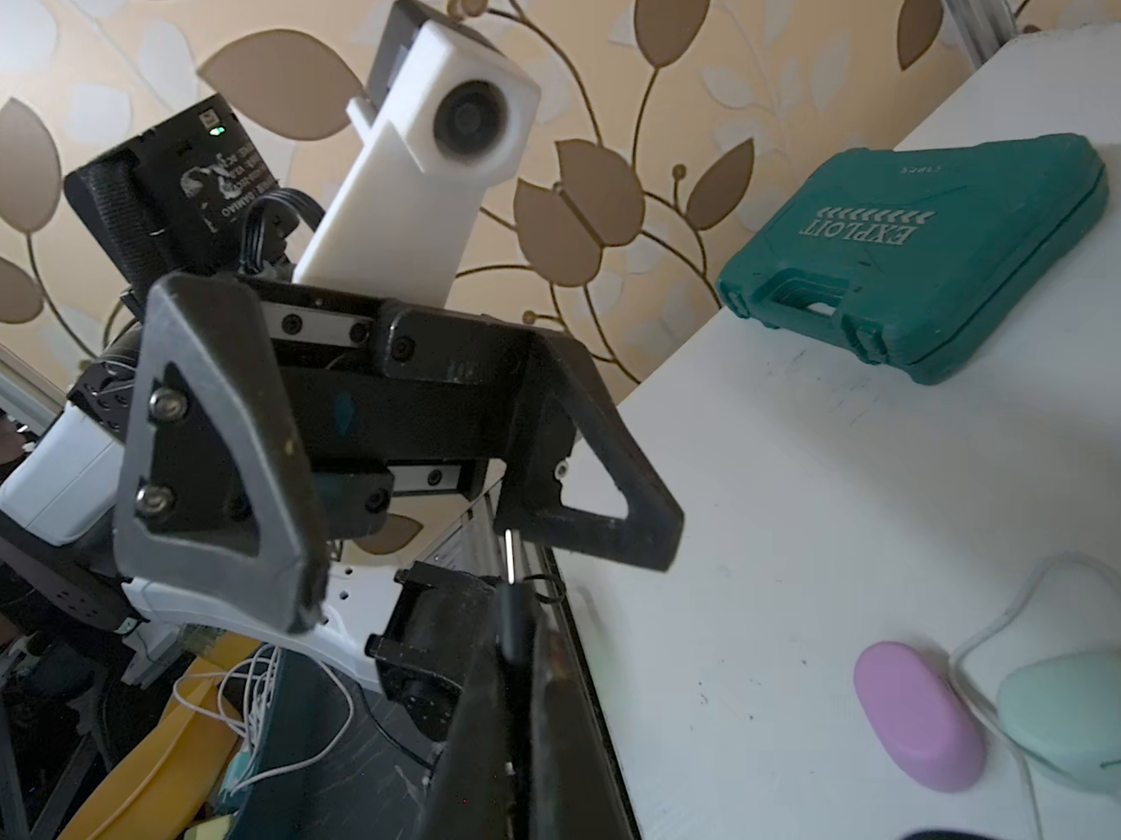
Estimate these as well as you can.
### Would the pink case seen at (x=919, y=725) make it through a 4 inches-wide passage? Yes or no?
Yes

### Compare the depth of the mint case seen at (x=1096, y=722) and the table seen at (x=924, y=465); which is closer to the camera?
The mint case

